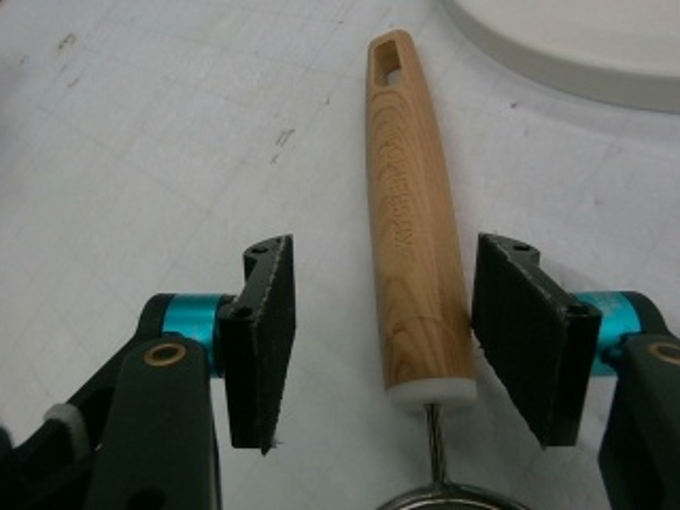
depth of the wooden handle @ [421, 290] = 11.1 cm.
width (the wooden handle @ [421, 290]) = 2.3 cm.
the thin metal shaft @ [432, 409] z distance from camera = 10.5 cm.
